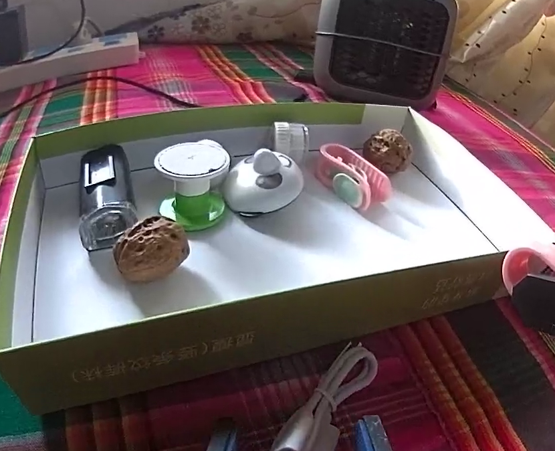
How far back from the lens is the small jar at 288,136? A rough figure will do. Looks like 228 millimetres.
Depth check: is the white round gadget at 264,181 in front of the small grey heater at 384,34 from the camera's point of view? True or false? true
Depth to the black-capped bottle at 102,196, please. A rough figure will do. Around 172 millimetres.
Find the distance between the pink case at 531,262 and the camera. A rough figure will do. That's 123 millimetres.
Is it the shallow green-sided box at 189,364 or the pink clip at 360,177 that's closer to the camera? The shallow green-sided box is closer.
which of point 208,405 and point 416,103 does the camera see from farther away I'd go with point 416,103.
